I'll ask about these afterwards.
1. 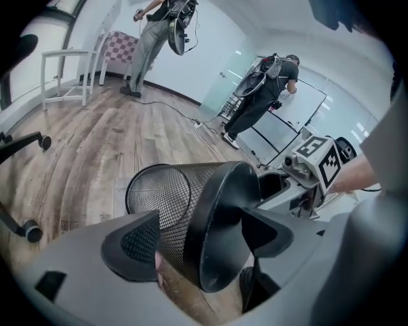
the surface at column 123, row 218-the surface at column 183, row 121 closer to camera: The surface at column 123, row 218.
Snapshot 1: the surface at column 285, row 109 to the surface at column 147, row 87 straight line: 258 centimeters.
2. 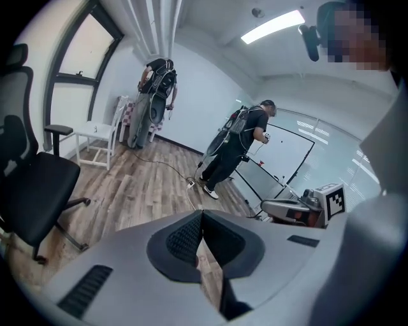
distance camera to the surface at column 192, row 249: 8 centimeters.
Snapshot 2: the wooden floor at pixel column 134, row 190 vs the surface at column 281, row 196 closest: The wooden floor at pixel column 134, row 190.
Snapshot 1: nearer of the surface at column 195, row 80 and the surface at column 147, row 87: The surface at column 147, row 87.
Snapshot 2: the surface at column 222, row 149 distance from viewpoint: 137 centimeters.
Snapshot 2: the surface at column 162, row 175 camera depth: 140 centimeters.
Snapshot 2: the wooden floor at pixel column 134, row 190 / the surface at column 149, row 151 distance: 102 centimeters.
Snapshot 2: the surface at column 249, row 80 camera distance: 225 centimeters.
